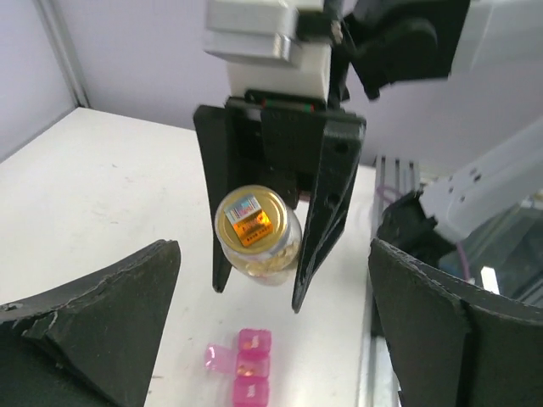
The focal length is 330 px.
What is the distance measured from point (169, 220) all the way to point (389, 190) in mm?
409

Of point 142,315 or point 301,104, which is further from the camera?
point 301,104

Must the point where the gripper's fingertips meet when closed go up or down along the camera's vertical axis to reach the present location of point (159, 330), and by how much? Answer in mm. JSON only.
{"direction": "down", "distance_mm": 28}

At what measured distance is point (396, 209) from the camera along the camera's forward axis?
422 millimetres

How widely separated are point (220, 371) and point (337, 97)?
1.099 ft

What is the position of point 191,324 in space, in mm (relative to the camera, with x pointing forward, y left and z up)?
(433, 105, -154)

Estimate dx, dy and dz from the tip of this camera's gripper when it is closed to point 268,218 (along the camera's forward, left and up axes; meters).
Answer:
(0.025, 0.002, 0.012)

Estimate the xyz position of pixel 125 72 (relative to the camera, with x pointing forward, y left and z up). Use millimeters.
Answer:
(721, 321, 294)

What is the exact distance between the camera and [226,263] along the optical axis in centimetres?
23.0

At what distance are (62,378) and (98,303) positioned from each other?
0.018 meters

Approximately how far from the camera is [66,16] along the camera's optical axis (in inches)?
26.28

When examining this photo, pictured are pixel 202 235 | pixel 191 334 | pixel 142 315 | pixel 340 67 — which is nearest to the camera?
pixel 142 315

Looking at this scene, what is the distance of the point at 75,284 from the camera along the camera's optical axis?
3.62 inches

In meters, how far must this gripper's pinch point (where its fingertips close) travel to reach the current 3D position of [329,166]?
0.065

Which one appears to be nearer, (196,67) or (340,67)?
(340,67)

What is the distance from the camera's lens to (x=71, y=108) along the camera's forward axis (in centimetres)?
78.0

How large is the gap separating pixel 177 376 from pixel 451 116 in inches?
24.52

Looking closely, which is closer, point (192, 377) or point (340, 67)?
point (340, 67)

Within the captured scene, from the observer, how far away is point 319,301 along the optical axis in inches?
18.40

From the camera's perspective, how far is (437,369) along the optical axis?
0.084 meters

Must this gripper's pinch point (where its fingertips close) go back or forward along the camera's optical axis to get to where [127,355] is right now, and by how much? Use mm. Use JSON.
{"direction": "back", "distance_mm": 51}

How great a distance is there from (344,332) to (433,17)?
36.6cm

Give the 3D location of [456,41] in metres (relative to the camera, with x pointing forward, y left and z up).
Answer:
(0.224, -0.126, 0.112)

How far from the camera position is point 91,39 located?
0.689m

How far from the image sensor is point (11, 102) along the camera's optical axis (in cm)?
64.9

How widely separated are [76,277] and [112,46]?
0.491 meters

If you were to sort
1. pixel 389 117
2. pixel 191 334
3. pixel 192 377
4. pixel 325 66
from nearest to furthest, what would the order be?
pixel 325 66 < pixel 192 377 < pixel 191 334 < pixel 389 117
